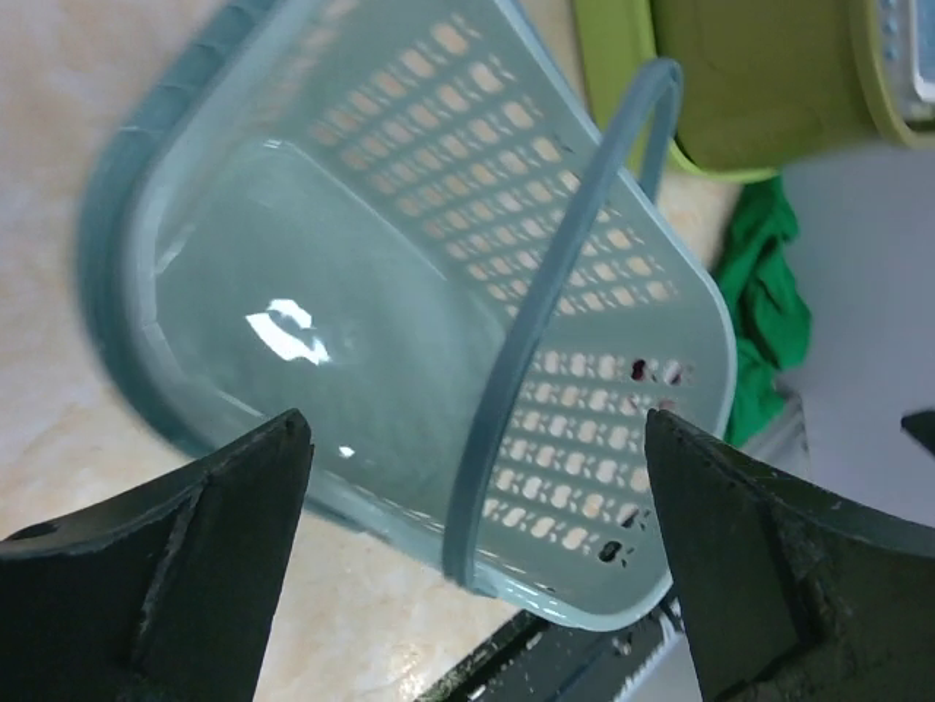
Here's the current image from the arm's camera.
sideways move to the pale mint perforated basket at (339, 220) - left: 8.8 cm
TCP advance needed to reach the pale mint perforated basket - 21.0 cm
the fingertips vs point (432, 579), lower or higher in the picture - higher
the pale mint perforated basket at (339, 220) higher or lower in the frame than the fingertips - higher
